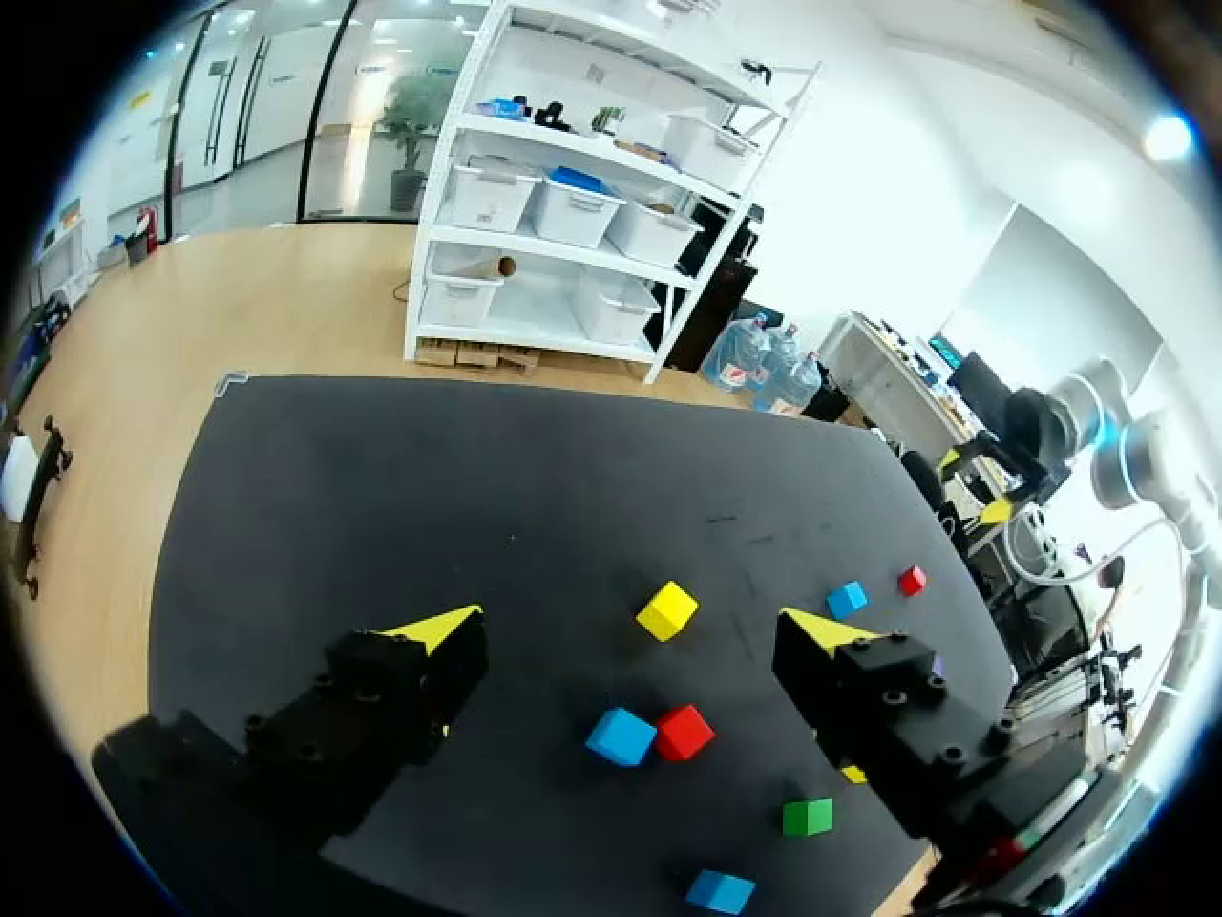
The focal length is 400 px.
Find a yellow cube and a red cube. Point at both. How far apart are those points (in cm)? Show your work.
Yellow cube: at (673, 606), depth ≈ 28.9 cm
Red cube: at (684, 734), depth ≈ 22.2 cm
Gap in the image plane ≈ 7.3 cm
Depth gap = 28.9 − 22.2 = 6.7 cm
Distance = √(gap in the image plane² + depth gap²) = √(7.3² + 6.7²) = 9.9 cm
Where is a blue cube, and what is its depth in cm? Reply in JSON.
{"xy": [621, 736], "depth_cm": 20.8}
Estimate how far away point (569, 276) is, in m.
1.841
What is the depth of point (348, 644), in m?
0.062
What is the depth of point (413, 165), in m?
1.945
